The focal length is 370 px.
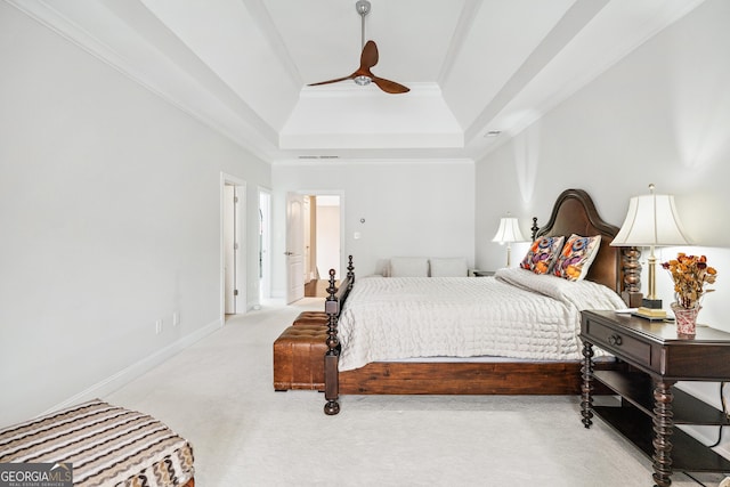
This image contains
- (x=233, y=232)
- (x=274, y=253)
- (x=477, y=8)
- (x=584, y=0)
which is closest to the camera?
(x=584, y=0)

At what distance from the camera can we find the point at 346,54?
4.14 m

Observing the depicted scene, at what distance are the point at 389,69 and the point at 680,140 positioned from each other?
3169 mm

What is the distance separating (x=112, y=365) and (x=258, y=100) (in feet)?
10.4

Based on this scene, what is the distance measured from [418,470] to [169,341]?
281cm

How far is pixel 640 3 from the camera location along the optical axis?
2145 mm

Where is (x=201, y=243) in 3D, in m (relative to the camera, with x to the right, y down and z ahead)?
(-1.89, 0.00, 4.25)

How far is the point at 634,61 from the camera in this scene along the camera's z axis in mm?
2629

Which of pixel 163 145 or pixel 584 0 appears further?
pixel 163 145

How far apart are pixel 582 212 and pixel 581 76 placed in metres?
1.15

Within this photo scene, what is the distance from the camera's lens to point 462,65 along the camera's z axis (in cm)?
404

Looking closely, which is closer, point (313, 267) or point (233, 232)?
point (233, 232)

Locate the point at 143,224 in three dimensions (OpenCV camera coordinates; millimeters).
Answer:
(-1937, -169, 3219)

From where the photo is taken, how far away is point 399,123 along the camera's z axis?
549 centimetres

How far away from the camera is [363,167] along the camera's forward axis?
654 centimetres

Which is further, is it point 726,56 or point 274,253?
point 274,253

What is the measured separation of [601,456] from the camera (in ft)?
6.68

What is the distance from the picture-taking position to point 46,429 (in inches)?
56.1

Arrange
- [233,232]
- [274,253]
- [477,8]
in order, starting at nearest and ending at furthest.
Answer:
1. [477,8]
2. [233,232]
3. [274,253]

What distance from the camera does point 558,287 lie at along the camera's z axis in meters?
2.64

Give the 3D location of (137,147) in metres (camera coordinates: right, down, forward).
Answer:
(-1.95, -0.82, 3.15)

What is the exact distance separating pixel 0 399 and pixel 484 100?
478cm

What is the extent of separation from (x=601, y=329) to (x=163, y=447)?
2272 millimetres
